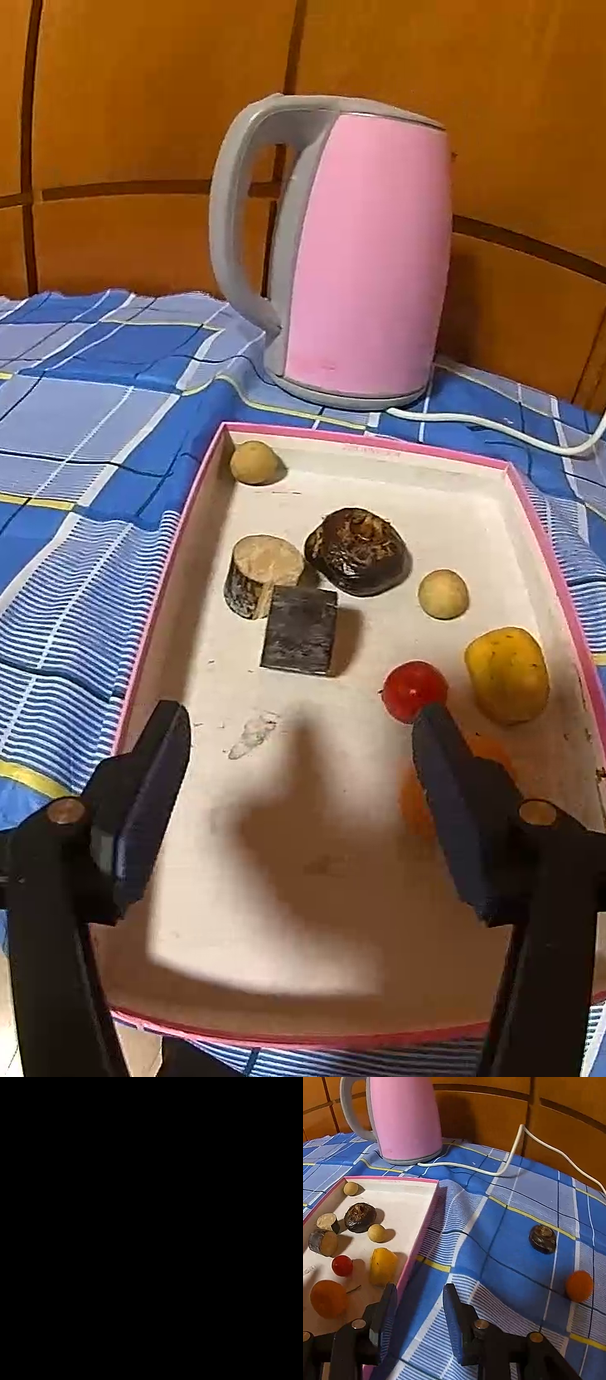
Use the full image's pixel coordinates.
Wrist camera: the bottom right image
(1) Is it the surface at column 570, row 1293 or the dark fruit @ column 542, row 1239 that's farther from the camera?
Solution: the dark fruit @ column 542, row 1239
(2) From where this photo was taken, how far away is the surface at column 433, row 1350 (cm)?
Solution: 14.9 cm
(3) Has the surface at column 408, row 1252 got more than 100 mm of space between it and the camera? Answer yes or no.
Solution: yes
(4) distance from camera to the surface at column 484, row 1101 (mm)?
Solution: 388 mm
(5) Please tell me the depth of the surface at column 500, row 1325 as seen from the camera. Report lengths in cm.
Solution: 16.0 cm
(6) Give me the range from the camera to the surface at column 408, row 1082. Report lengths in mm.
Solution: 257 mm
